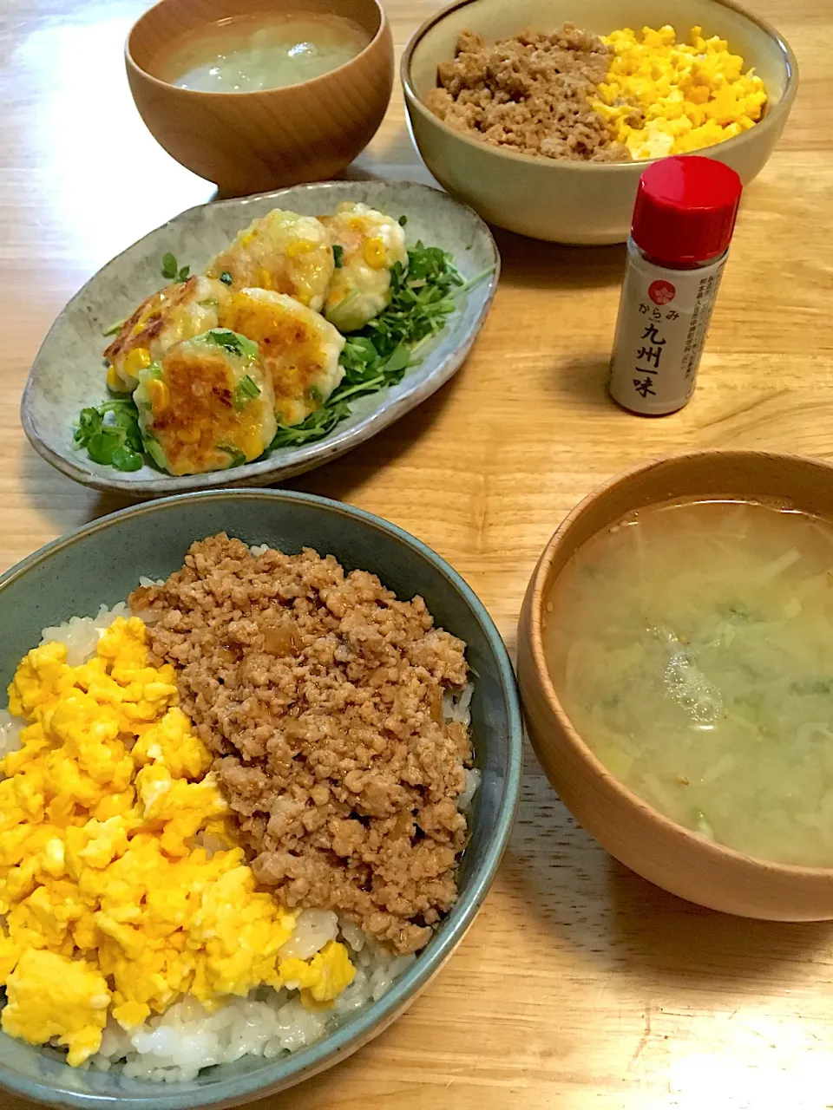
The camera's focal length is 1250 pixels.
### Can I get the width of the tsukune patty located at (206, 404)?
5.7 centimetres

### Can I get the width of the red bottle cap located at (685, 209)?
3.8 centimetres

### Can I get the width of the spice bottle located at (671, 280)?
3.2 centimetres

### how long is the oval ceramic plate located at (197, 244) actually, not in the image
20.2 centimetres

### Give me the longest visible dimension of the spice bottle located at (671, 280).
9.4 centimetres

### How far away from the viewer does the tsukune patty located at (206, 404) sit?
45.7 centimetres

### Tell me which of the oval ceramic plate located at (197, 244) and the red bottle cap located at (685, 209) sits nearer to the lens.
the red bottle cap

